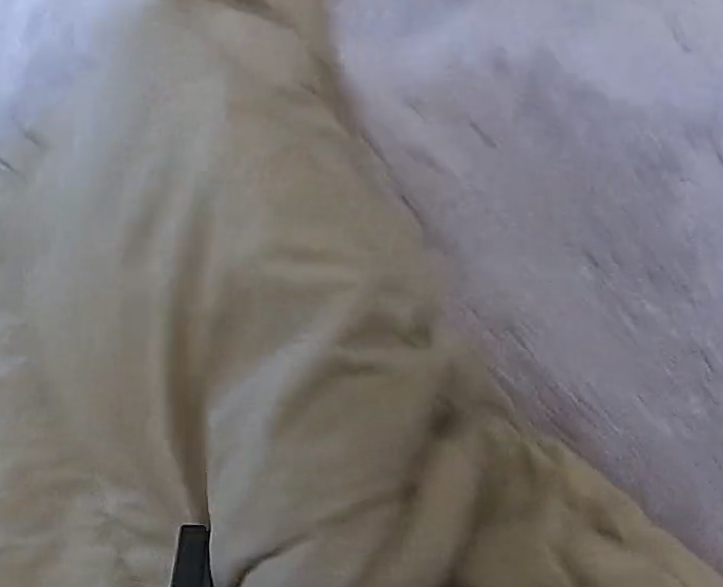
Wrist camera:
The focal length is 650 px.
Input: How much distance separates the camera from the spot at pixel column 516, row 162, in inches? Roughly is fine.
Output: 6
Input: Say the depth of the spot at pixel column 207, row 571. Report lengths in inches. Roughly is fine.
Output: 4
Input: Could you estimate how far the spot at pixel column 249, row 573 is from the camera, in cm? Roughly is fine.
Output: 9
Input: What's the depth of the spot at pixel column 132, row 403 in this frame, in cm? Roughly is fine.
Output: 14
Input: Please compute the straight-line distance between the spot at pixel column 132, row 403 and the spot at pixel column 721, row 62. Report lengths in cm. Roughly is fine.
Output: 16
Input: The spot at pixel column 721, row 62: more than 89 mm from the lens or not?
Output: yes
